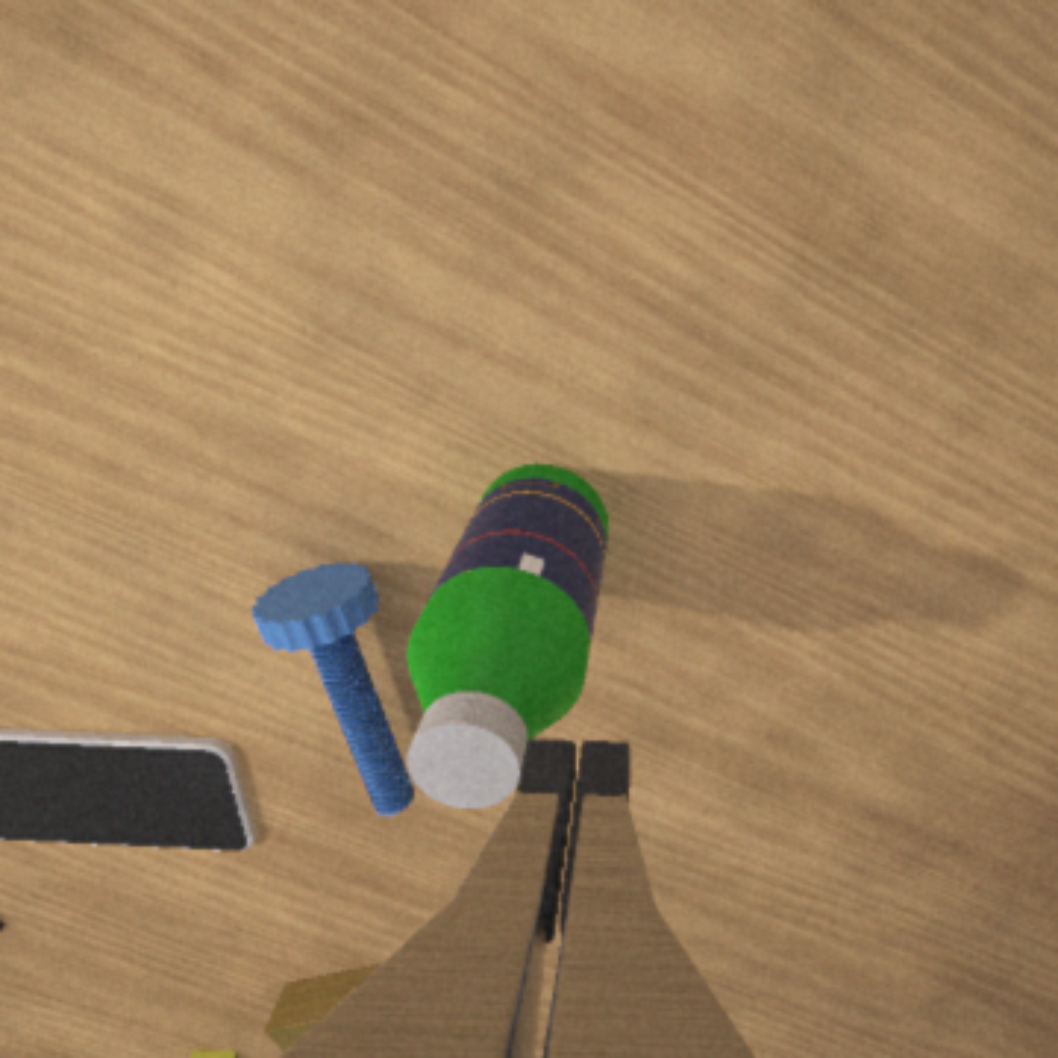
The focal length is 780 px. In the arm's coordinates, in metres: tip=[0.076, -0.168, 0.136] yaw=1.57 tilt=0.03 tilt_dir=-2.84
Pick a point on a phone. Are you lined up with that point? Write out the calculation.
Phone: pixel (95, 789)
Spot straight below the gripper: (636, 377)
Error right in the picture ≈ -0.275 m
Error up in the picture ≈ -0.225 m
Picture right, in the arm's axes = (cos(yaw), sin(yaw)) = (cos(1.57), sin(1.57)) = (0.001, 1.000)
Picture up, in the arm's axes = (-sin(yaw), cos(yaw)) = (-1.000, 0.001)
Move = error right × picture right + error up × picture up = -0.275 × (0.001, 1.000) + (-0.225) × (-1.000, 0.001) = (0.225, -0.275) m
New position = tip + move = (0.076, -0.168) + (0.225, -0.275) = (0.301, -0.443) m
Length of the move = √(0.225² + (-0.275)²) = 0.355 m
Lined up (within 0.02 m)? 0.355 ≥ 0.02, so no
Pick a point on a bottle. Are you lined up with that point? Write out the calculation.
Bottle: pixel (506, 633)
Spot straight below the gripper: (636, 377)
Error right in the picture ≈ -0.032 m
Error up in the picture ≈ -0.045 m
Picture right, in the arm's axes = (cos(yaw), sin(yaw)) = (cos(1.57), sin(1.57)) = (0.001, 1.000)
Picture up, in the arm's axes = (-sin(yaw), cos(yaw)) = (-1.000, 0.001)
Move = error right × picture right + error up × picture up = -0.032 × (0.001, 1.000) + (-0.045) × (-1.000, 0.001) = (0.045, -0.032) m
New position = tip + move = (0.076, -0.168) + (0.045, -0.032) = (0.121, -0.200) m
Length of the move = √(0.045² + (-0.032)²) = 0.055 m
Lined up (within 0.02 m)? 0.055 ≥ 0.02, so no
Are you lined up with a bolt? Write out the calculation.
Bolt: pixel (321, 618)
Spot straight below the gripper: (636, 377)
Error right in the picture ≈ -0.120 m
Error up in the picture ≈ -0.088 m
Picture right, in the arm's axes = (cos(yaw), sin(yaw)) = (cos(1.57), sin(1.57)) = (0.001, 1.000)
Picture up, in the arm's axes = (-sin(yaw), cos(yaw)) = (-1.000, 0.001)
Move = error right × picture right + error up × picture up = -0.120 × (0.001, 1.000) + (-0.088) × (-1.000, 0.001) = (0.088, -0.120) m
New position = tip + move = (0.076, -0.168) + (0.088, -0.120) = (0.164, -0.288) m
Length of the move = √(0.088² + (-0.120)²) = 0.149 m
Lined up (within 0.02 m)? 0.149 ≥ 0.02, so no
